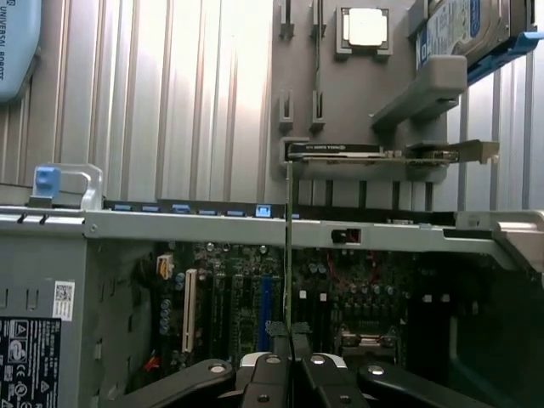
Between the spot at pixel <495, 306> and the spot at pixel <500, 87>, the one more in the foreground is the spot at pixel <495, 306>.
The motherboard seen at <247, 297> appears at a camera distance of thirty-seven centimetres.
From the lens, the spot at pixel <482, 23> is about twenty-seven centimetres away.
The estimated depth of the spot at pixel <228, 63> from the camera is thirty-nine centimetres.
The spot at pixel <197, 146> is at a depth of thirty-nine centimetres.
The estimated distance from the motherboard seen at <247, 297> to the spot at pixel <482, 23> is thirty-three centimetres.
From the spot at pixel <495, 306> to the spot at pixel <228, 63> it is thirty-eight centimetres.
